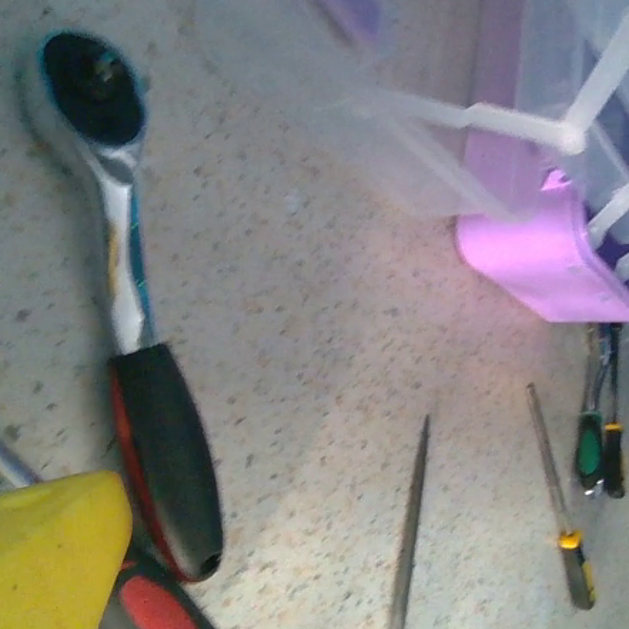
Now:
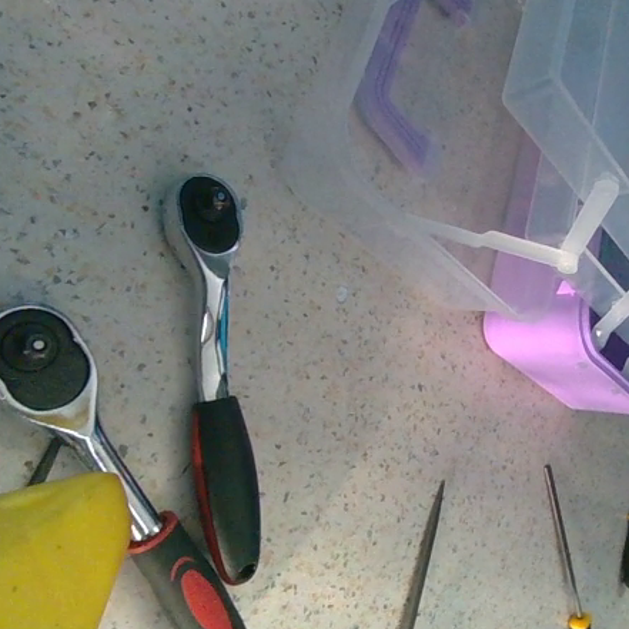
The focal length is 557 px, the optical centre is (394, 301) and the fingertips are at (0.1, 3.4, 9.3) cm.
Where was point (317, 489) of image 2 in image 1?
[286, 446]
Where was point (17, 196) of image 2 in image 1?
out of view
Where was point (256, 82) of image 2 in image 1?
out of view
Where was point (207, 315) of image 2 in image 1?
[111, 236]
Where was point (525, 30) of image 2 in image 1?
out of view
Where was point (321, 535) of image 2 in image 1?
[297, 499]
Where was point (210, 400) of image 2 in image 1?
[132, 352]
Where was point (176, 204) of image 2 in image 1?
[40, 76]
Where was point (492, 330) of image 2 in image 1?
[469, 238]
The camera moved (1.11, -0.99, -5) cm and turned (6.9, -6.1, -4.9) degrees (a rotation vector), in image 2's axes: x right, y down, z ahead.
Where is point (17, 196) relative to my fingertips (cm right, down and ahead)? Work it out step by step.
Same point in image 1: out of view, so can't triangulate
Estimated depth ≈ 17.2 cm
Right of the camera ≈ -11.8 cm
Down from the camera ≈ -3.3 cm
Offset = (right, down, depth) − fingertips = (-11.8, -3.3, 17.2) − (0.1, 3.4, 9.3) = (-11.9, -6.7, 7.9) cm
If I closed now, would that point be between the fingertips? no
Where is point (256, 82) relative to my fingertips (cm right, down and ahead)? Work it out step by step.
Same point in image 1: out of view, so can't triangulate
Estimated depth ≈ 24.0 cm
Right of the camera = (x − centre x) × depth / focal length = (256 − 394) × 24.0 / 557 = -5.9 cm
Down from the camera = (y − centre y) × depth / focal length = (82 − 301) × 24.0 / 557 = -9.4 cm
Offset = (right, down, depth) − fingertips = (-5.9, -9.4, 24.0) − (0.1, 3.4, 9.3) = (-6.0, -12.8, 14.7) cm
If I closed now, would that point be between the fingertips? no
